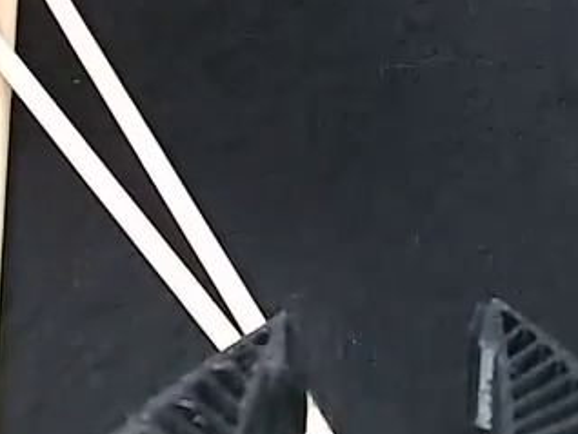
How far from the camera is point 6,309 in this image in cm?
19.1

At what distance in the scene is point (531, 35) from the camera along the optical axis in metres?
0.218

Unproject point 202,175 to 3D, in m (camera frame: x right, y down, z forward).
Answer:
(-0.021, -0.010, 0.203)

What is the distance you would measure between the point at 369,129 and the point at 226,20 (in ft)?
0.156

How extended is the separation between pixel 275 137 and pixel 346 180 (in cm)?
2.1

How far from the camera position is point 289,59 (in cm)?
21.4

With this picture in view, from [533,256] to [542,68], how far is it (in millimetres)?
53

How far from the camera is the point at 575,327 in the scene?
0.190m

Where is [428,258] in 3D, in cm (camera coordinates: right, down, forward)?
(3.3, 1.0, 19.6)

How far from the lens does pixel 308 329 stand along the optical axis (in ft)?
0.622

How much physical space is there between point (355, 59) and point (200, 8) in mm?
42

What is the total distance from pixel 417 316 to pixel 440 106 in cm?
5.6

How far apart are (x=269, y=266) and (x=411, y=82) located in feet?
0.201

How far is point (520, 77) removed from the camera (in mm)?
213

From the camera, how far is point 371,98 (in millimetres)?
210

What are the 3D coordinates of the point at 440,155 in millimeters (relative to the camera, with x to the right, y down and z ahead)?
(38, -16, 205)

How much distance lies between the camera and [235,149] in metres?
0.205

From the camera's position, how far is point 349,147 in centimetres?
20.5
